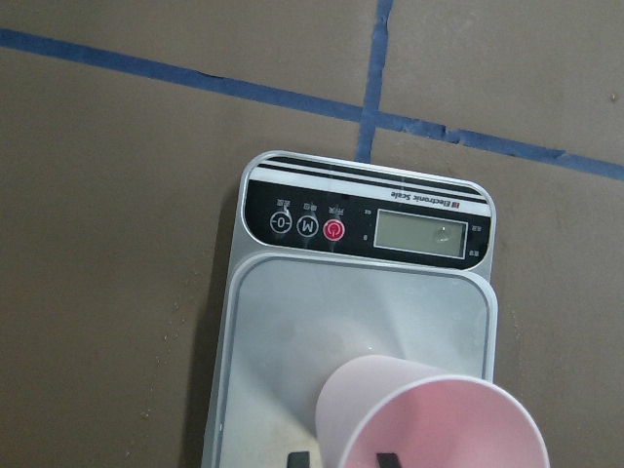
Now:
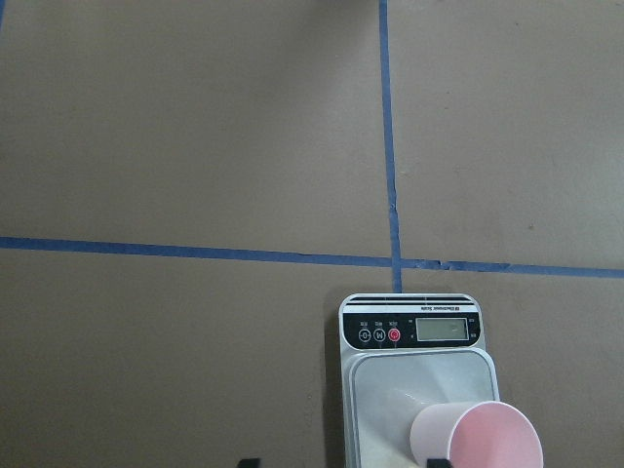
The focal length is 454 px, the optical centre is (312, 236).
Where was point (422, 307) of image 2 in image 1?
[394, 193]
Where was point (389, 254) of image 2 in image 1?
[360, 101]
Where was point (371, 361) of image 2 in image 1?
[278, 264]
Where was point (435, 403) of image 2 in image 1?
[376, 352]
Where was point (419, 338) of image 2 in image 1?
[377, 243]
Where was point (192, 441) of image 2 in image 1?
out of view
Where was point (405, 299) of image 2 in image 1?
[365, 175]
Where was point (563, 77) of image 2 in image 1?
out of view
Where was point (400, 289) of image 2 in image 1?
[366, 160]
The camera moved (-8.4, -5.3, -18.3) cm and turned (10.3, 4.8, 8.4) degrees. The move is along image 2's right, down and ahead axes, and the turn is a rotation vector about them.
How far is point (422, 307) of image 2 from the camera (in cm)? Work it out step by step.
Match in image 1: (394, 193)
Lens distortion: small
Corrected for the turn = (394, 193) rotated by (-10.3, -4.8, -8.4) degrees = (354, 266)
Disparity in x = 354 - 422 = -68 px
Pixels from centre = 354 - 312 = 42 px
Depth = (focal length * move right - pixels from centre * move ahead) / disparity = (454 * (-8.4) - 42 * (-18.3)) / (-68) = (-3813.6 - (-768.6)) / (-68) = -3045 / (-68) = 44.8 cm
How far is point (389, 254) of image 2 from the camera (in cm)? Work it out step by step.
Match in image 1: (360, 101)
Lens distortion: small
Corrected for the turn = (360, 101) rotated by (-10.3, -4.8, -8.4) degrees = (307, 184)
Disparity in x = 307 - 389 = -82 px
Pixels from centre = 307 - 312 = -5 px
Depth = (focal length * move right - pixels from centre * move ahead) / disparity = (454 * (-8.4) - (-5) * (-18.3)) / (-82) = (-3813.6 - 91.5) / (-82) = -3905.1 / (-82) = 47.6 cm
